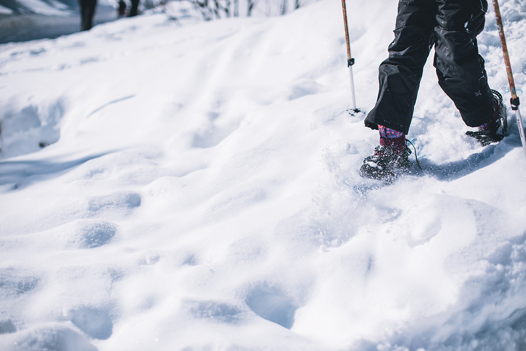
Q1. Which of the pole shaft at pixel [352, 87] or the hiking boot at pixel [493, 126] is the shorter distance from the camera?
A1. Looks like the hiking boot.

Q2. Distance between the hiking boot at pixel [493, 126] and the pole shaft at pixel [352, 87] please
A2. 0.71 metres

Q3. The spot at pixel [211, 129] closer than the spot at pixel [398, 61]? (Y/N)
A3. N

Q4. How far does the spot at pixel [139, 290] lie from the point of view of this shot?
A4. It's roughly 1.28 metres from the lens.

Q5. From the spot at pixel [398, 61], how far is the spot at pixel [211, 129]?
A5. It comes to 1.24 metres.

Q6. Depth to the spot at pixel [368, 283], please.
A6. 1.22 metres from the camera.

